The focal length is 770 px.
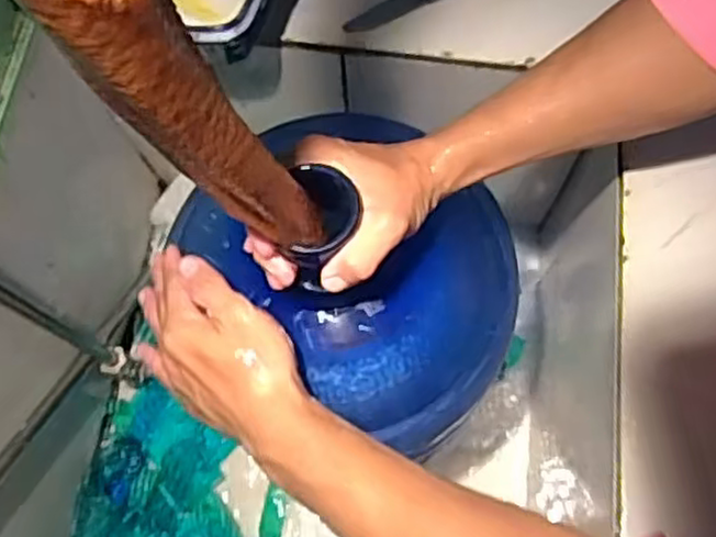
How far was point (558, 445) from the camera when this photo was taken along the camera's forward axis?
848mm

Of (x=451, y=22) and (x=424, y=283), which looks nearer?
(x=424, y=283)

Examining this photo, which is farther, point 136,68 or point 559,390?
point 559,390

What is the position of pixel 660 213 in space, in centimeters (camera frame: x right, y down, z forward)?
(21.8, -4.0, 54.7)

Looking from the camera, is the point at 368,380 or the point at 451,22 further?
the point at 451,22

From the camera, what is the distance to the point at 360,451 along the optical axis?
1.376ft

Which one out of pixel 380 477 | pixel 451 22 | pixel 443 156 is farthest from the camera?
pixel 451 22

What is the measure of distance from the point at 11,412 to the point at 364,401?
0.55 meters

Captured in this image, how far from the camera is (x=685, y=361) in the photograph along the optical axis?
1.729 ft

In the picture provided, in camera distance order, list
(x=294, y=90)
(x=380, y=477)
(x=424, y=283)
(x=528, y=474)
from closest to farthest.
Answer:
(x=380, y=477)
(x=424, y=283)
(x=294, y=90)
(x=528, y=474)

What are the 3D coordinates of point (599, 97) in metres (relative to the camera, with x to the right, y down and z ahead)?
(0.141, -0.100, 0.437)

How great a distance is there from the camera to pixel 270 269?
0.47 metres

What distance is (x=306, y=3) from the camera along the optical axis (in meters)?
0.61

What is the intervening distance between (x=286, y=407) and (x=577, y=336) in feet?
1.72

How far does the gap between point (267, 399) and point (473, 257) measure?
17.3cm

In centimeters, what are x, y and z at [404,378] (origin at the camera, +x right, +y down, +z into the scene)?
(3.0, 6.8, 49.4)

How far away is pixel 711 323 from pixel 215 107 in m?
0.40

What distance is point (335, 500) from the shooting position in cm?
41.0

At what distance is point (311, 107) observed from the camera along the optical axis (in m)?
0.72

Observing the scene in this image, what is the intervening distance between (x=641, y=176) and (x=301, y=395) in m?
0.30

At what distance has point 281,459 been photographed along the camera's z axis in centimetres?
43.1

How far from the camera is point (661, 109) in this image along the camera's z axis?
0.43m

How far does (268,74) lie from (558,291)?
0.42 meters
